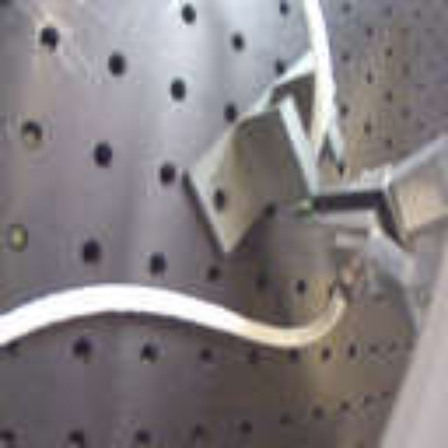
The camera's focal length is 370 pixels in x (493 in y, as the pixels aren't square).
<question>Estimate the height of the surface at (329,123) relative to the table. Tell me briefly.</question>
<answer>Its height is 2.8 cm.</answer>
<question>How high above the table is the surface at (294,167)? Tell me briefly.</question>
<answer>Its height is 2.4 cm.</answer>
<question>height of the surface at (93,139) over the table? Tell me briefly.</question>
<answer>Its height is 0.0 cm.</answer>
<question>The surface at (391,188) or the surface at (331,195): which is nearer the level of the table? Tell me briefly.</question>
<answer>The surface at (331,195) is lower.</answer>
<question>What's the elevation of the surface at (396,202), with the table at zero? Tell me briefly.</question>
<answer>Its height is 5.6 cm.</answer>
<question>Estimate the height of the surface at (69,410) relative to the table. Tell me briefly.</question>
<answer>Its height is 0.0 cm.</answer>
